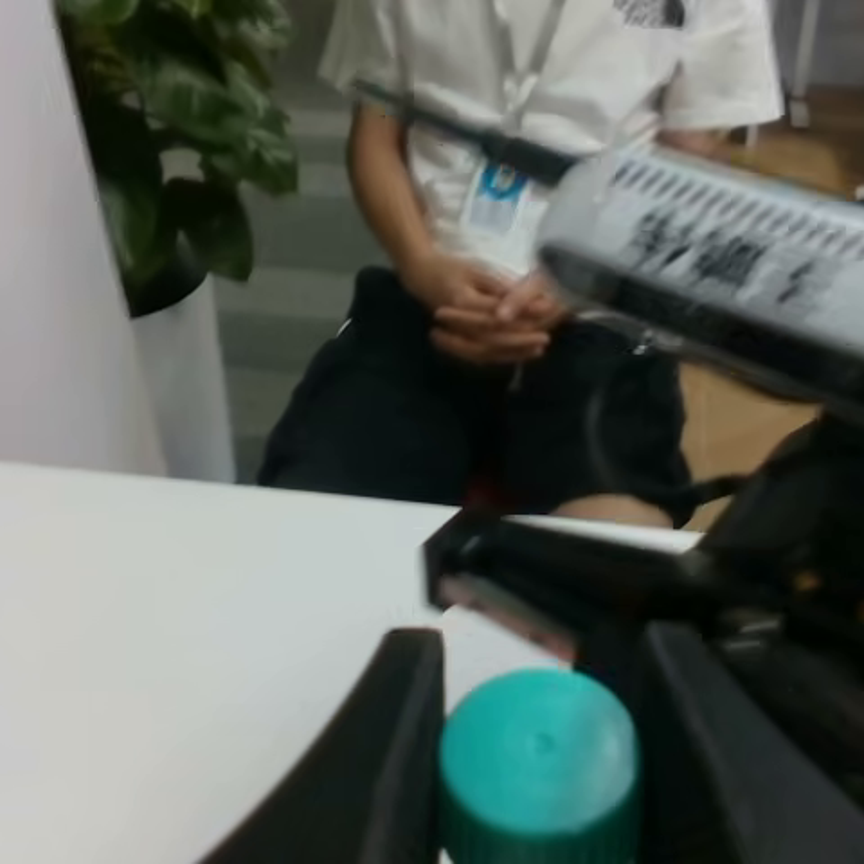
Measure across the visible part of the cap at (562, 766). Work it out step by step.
Actual size: about 2.0 cm
Opposite edges: (440, 766), (638, 766)
Size in the image = 638 - 440 = 198 px
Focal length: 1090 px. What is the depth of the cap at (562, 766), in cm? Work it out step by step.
Depth = focal length * actual size / size in the image = 1090 * 2.0 / 198 = 11.0 cm
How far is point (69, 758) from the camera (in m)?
0.51
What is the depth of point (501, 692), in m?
0.12
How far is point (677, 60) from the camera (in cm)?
119.1
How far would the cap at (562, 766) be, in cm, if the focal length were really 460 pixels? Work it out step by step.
Depth = focal length * actual size / size in the image = 460 * 2.0 / 198 = 4.6 cm
